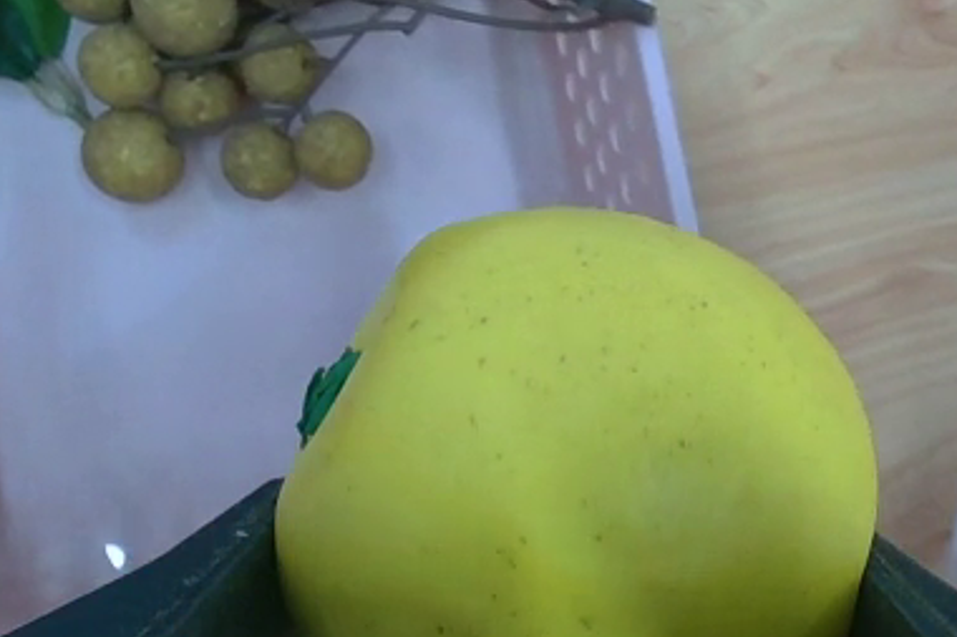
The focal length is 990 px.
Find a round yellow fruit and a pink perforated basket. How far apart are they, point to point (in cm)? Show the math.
Round yellow fruit: at (575, 507), depth ≈ 10.2 cm
Pink perforated basket: at (21, 378), depth ≈ 28.7 cm
Difference across the image ≈ 16.3 cm
Depth difference = 28.7 − 10.2 = 18.5 cm
Straight-line distance = √(difference across the image² + depth difference²) = √(16.3² + 18.5²) = 24.7 cm
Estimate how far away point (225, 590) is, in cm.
10.5
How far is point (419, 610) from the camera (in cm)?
10.5
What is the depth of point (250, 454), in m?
0.295
